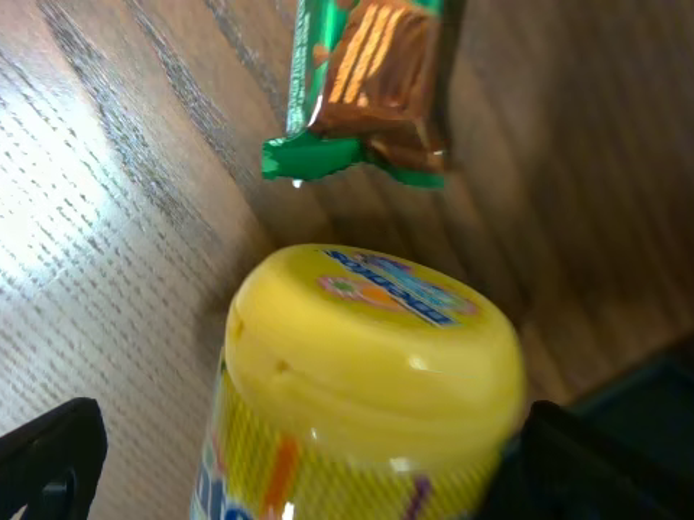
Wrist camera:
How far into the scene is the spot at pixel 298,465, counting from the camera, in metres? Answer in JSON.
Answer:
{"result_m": 0.072}
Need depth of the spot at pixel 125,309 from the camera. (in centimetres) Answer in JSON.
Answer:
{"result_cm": 11.7}
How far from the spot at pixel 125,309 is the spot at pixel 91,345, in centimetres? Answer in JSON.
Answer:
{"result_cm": 1.4}
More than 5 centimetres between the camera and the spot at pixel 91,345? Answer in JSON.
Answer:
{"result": true}
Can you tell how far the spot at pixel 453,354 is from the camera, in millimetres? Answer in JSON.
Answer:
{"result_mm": 74}
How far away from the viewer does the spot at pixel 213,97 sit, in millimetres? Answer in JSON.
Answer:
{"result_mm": 104}
